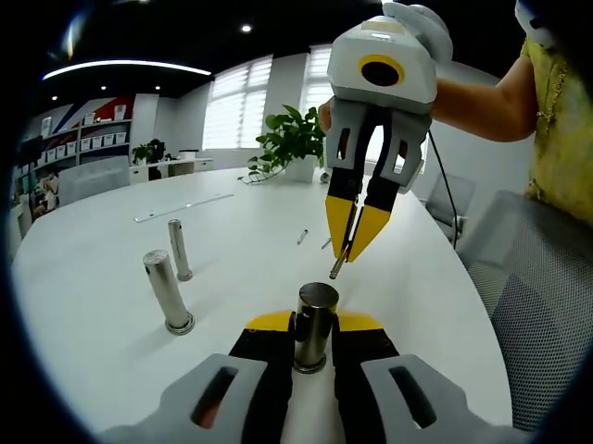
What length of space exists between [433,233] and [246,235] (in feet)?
1.326

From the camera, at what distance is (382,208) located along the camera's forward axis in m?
0.132

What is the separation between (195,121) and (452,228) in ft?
16.308

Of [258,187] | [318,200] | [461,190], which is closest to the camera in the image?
[318,200]

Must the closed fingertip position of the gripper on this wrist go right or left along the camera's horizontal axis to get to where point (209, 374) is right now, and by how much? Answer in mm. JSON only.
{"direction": "left", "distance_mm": 36}

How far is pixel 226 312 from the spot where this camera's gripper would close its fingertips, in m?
0.082

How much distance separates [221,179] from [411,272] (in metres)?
0.793

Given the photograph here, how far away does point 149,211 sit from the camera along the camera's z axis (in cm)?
34.1

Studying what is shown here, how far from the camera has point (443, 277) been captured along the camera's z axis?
223mm

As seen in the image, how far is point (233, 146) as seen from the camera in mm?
3187

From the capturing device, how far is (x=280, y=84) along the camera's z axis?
7.996 ft

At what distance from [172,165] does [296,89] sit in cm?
251.8

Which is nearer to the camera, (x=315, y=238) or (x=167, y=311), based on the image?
(x=167, y=311)

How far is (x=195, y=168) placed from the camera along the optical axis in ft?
8.672

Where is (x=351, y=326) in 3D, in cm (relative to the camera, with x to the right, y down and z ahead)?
(2.0, 4.9, 8.4)

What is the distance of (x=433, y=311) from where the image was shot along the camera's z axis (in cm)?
16.2

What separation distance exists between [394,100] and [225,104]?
408.0 centimetres

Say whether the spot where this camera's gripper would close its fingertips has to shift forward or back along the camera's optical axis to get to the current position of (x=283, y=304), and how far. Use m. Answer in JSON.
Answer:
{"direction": "forward", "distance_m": 0.051}

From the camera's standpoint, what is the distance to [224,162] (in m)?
3.299

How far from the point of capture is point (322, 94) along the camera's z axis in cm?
225.9

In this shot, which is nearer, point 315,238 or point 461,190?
point 315,238

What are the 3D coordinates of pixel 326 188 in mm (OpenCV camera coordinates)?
(69, -154, 788)

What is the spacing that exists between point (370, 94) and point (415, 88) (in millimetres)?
35

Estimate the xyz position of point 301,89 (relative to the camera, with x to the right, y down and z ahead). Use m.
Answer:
(-0.116, -1.972, 2.325)

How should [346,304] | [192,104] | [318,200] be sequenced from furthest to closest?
[192,104], [318,200], [346,304]

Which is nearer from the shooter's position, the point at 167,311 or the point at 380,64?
the point at 380,64

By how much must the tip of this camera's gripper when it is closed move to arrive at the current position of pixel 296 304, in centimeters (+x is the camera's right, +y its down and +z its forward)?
(-1.6, 1.3, 5.2)
